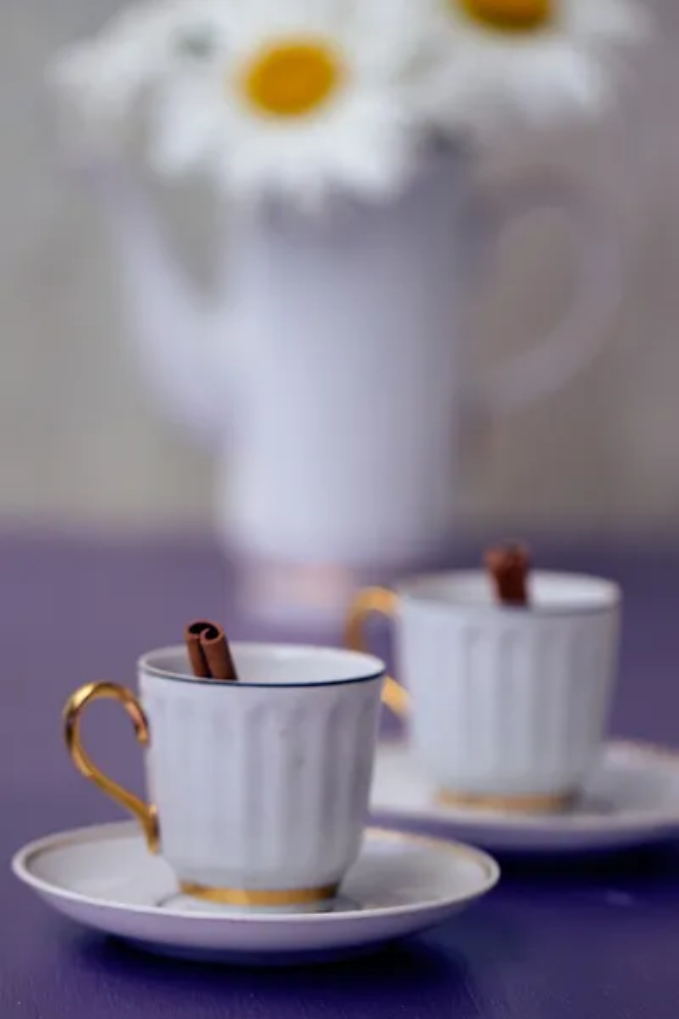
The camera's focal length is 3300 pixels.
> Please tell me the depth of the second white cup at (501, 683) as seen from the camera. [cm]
93.8 cm
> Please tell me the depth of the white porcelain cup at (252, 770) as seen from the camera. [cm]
79.8 cm
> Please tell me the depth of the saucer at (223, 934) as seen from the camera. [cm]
75.6 cm
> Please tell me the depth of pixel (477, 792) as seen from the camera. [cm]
94.4 cm
